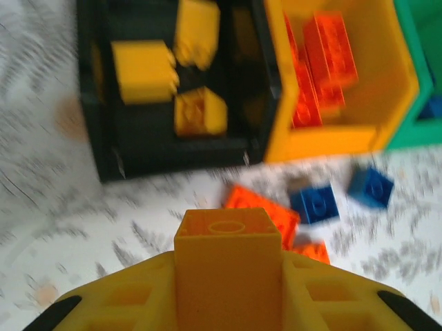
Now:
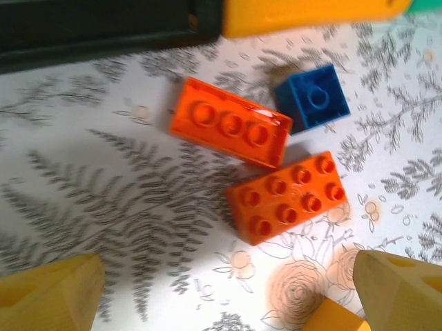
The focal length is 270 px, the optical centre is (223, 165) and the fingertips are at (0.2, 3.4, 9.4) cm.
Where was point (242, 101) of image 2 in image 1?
[269, 202]
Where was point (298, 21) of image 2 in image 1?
[310, 155]
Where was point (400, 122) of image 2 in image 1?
[377, 221]
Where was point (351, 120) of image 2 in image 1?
[342, 219]
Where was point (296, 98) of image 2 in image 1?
[304, 203]
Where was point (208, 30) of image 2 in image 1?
[255, 161]
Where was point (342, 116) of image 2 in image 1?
[334, 217]
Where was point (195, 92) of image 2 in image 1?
[240, 194]
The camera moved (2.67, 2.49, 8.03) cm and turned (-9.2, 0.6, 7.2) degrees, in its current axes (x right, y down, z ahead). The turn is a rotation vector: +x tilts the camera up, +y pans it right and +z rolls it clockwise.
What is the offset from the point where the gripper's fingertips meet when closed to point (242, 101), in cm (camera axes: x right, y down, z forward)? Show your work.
In image 1: (269, 202)
Lens distortion: small
Corrected for the turn = (269, 202) rotated by (9.2, -0.6, -7.2) degrees = (267, 153)
Shift in y = 153 - 101 = 52 px
Pixels from centre = 153 - 165 = -12 px
Depth = (focal length * move down - pixels from centre * move ahead) / shift = (270 * 2.49 - (-12) * 8.03) / 52 = (672.3 - (-96.36)) / 52 = 768.66 / 52 = 14.8 cm
Right of the camera = (x - centre x) * depth / focal length = (242 - 223) * 14.8 / 270 = 1.0 cm
Down from the camera = (y - centre y) * depth / focal length = (101 - 165) * 14.8 / 270 = -3.5 cm
From the fingertips = (right, down, depth) - fingertips = (1.0, -3.5, 14.8) - (0.2, 3.4, 9.4) = (0.8, -6.9, 5.4) cm
Would the fingertips close on that exact spot? no
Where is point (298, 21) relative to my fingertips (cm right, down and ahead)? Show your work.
In image 1: (310, 155)
Lens distortion: small
Corrected for the turn = (310, 155) rotated by (9.2, -0.6, -7.2) degrees = (304, 100)
Shift in y = 100 - 21 = 79 px
Pixels from centre = 100 - 165 = -65 px
Depth = (focal length * move down - pixels from centre * move ahead) / shift = (270 * 2.49 - (-65) * 8.03) / 79 = (672.3 - (-521.95)) / 79 = 1194.25 / 79 = 15.1 cm
Right of the camera ~ 4.3 cm
Down from the camera ~ -8.2 cm
From the fingertips = (right, down, depth) - fingertips = (4.3, -8.2, 15.1) - (0.2, 3.4, 9.4) = (4.1, -11.6, 5.7) cm
Would the fingertips close on that exact spot? no
